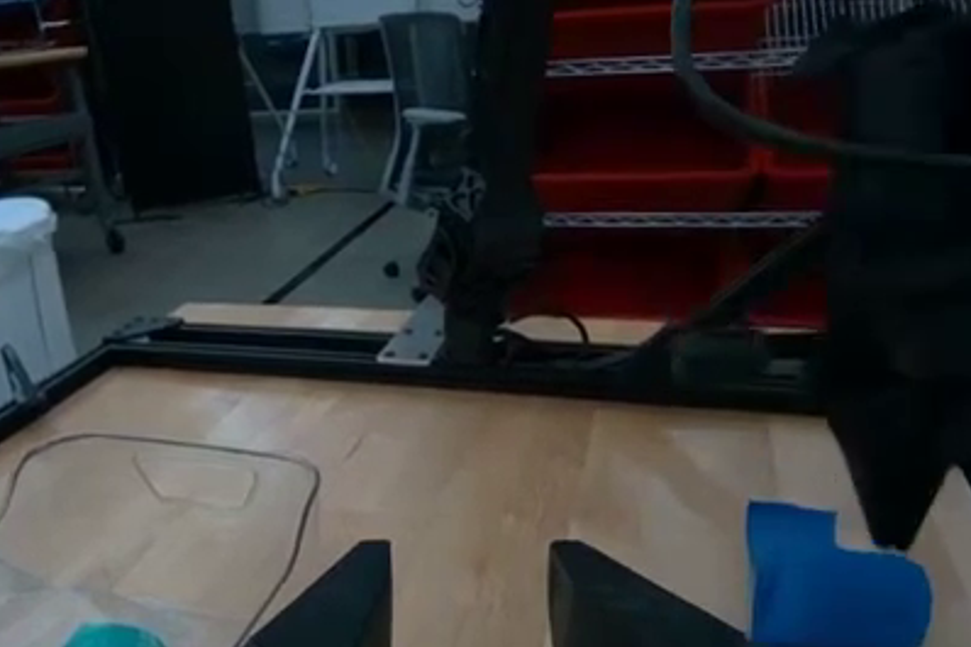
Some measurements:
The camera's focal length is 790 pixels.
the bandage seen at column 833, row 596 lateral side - Right
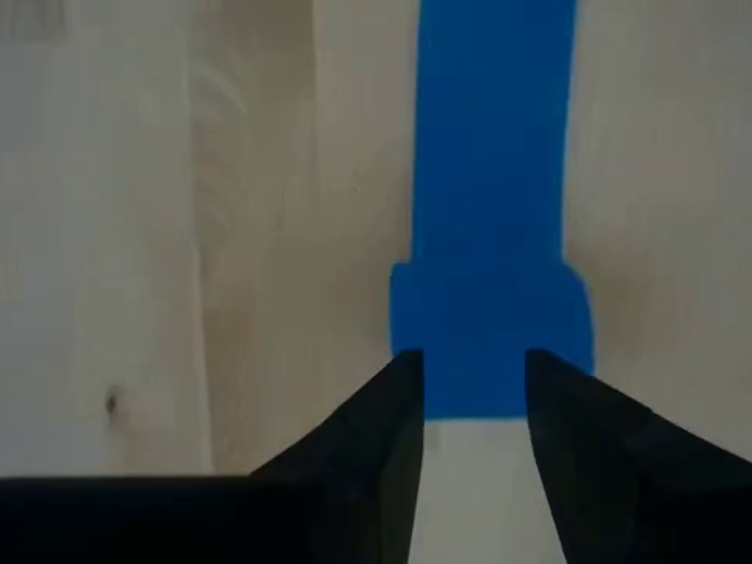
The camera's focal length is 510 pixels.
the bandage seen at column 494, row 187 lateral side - Right
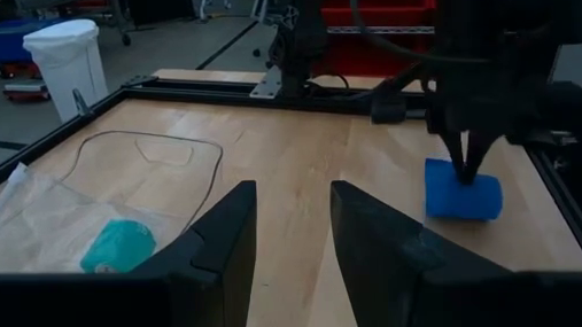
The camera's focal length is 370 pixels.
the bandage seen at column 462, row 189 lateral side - Right
